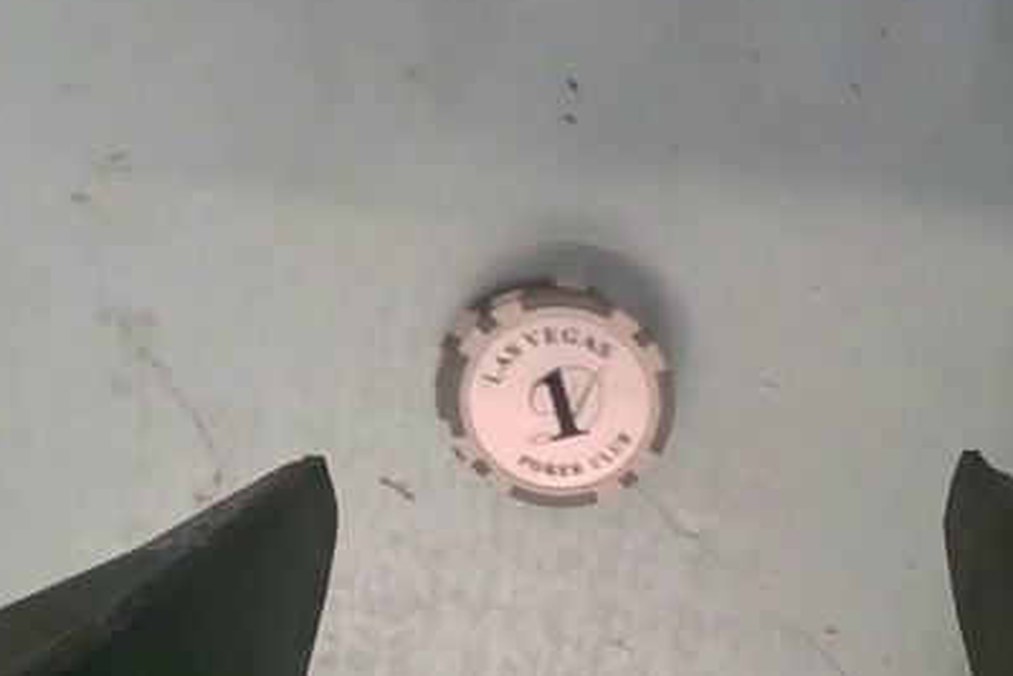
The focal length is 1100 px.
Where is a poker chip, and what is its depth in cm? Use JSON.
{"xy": [553, 368], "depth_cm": 19.1}
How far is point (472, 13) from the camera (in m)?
0.181
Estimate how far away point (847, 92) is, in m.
0.184
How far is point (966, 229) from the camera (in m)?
0.191
